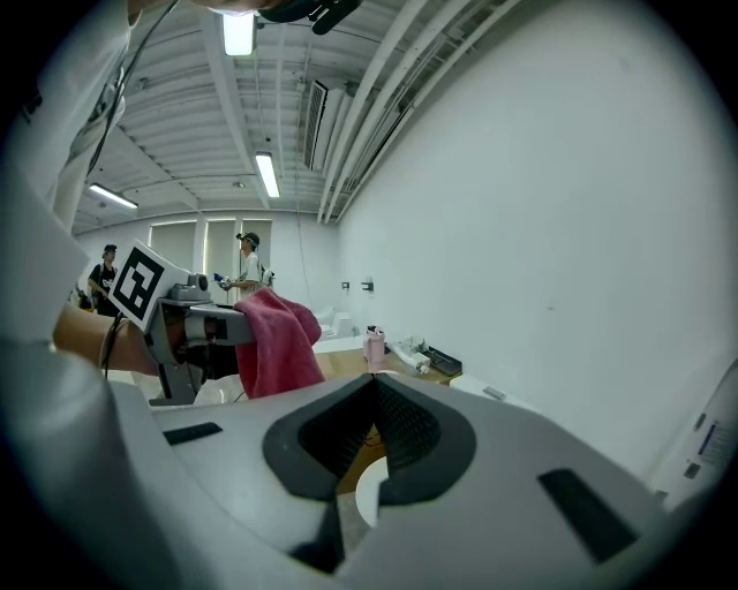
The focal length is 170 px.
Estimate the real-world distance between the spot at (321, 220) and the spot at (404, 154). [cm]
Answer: 289 centimeters
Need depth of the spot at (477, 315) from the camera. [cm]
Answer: 75 centimeters
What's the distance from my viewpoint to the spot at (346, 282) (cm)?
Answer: 303 centimeters
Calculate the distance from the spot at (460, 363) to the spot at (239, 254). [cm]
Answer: 432 centimeters
